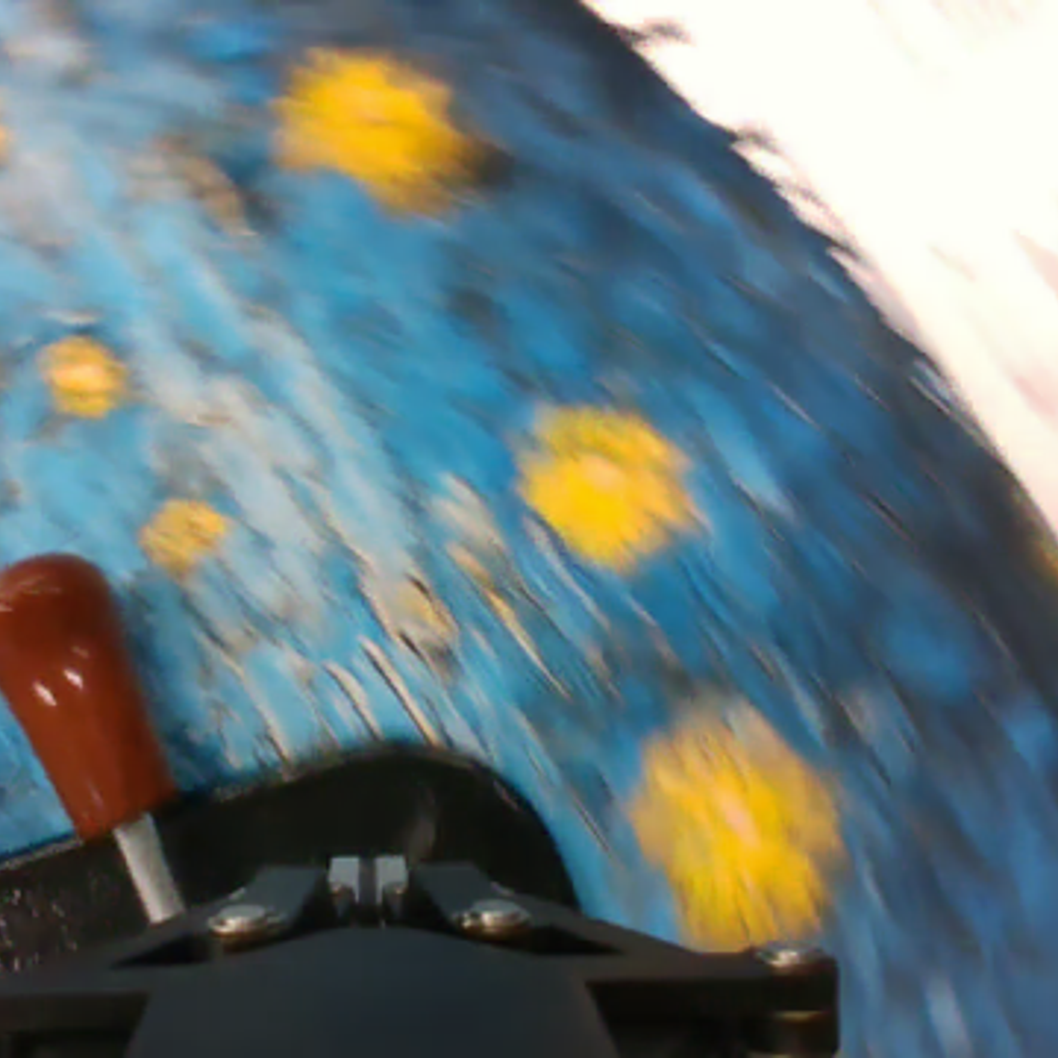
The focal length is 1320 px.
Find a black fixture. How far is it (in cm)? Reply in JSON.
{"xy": [324, 800], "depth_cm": 37.6}
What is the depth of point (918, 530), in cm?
38.2
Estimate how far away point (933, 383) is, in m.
0.381
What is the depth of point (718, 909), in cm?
38.2
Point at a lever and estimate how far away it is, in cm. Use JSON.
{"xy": [74, 697], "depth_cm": 35.0}
